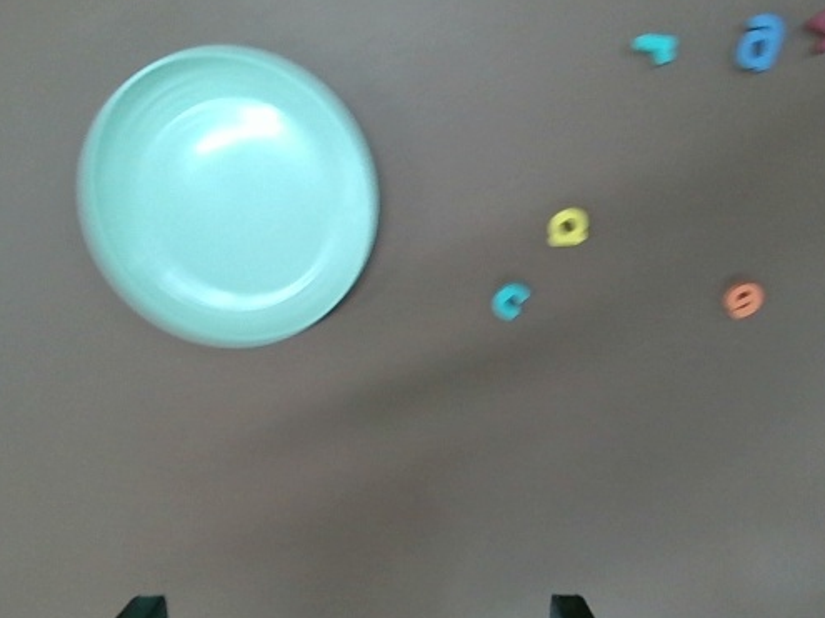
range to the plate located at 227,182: 451 mm.
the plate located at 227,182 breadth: 201 mm.
